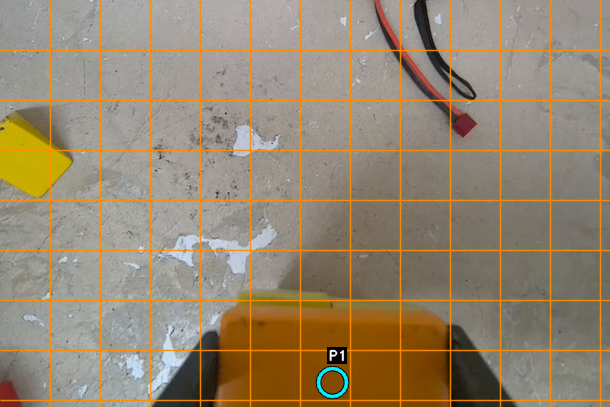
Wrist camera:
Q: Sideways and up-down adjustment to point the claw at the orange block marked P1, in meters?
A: right 0.003 metres / down 0.001 metres
